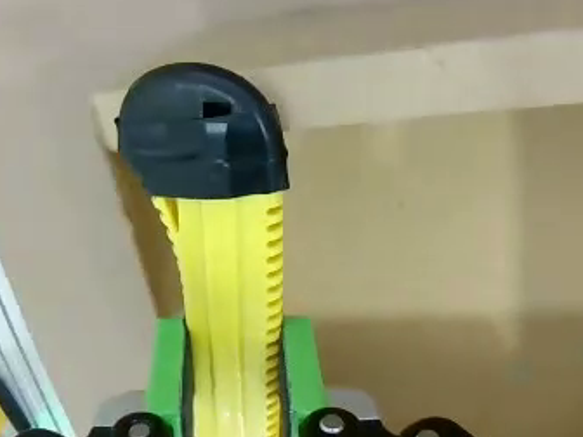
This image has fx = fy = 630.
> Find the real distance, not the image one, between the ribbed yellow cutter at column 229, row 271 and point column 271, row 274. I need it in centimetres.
0.9 cm
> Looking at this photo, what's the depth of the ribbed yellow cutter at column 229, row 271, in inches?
5.1 in
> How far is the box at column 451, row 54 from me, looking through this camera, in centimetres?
12.4 cm
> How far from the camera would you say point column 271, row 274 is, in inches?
5.2 in
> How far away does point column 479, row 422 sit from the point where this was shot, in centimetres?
27.6 cm
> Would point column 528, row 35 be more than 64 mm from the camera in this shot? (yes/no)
yes
